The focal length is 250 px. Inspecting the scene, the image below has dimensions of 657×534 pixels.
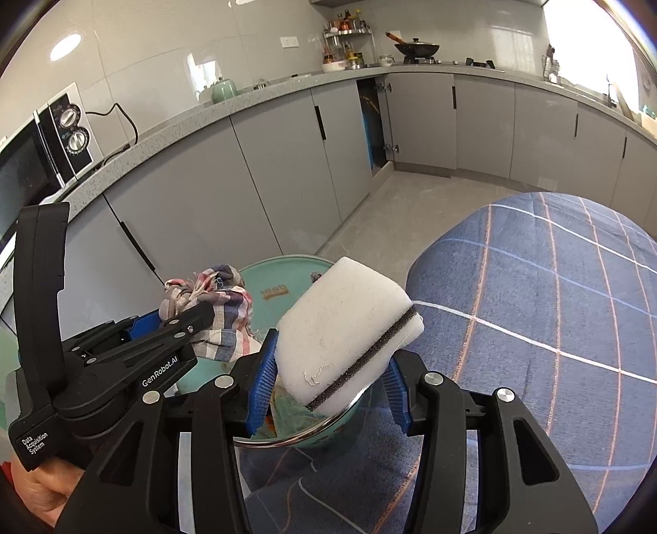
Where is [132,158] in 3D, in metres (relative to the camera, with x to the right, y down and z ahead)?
(-0.411, -0.237, 0.386)

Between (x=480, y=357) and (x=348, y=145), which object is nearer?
(x=480, y=357)

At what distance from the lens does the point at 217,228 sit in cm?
66.9

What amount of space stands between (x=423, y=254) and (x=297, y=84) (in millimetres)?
790

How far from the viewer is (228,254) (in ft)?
2.386

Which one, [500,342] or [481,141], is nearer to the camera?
[500,342]

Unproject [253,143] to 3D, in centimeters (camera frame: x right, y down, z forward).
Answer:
(-21.5, -38.2, 68.1)

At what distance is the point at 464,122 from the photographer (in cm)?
120.6

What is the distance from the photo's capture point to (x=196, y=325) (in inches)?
6.23

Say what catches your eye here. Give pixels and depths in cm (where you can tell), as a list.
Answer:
- blue plaid cloth (533, 307): 16.8 cm
- wok (416, 48)
- white sponge (349, 329): 9.4 cm
- microwave (40, 142)

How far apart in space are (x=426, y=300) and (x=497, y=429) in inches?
6.26

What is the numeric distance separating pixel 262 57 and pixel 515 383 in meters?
1.762

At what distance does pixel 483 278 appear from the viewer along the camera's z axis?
0.657ft

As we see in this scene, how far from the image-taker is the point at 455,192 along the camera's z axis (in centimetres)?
141.5

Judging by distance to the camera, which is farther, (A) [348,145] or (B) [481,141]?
(B) [481,141]

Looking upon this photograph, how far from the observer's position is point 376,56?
1.536 metres

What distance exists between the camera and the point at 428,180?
1.570m

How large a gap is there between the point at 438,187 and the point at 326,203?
87.1 cm
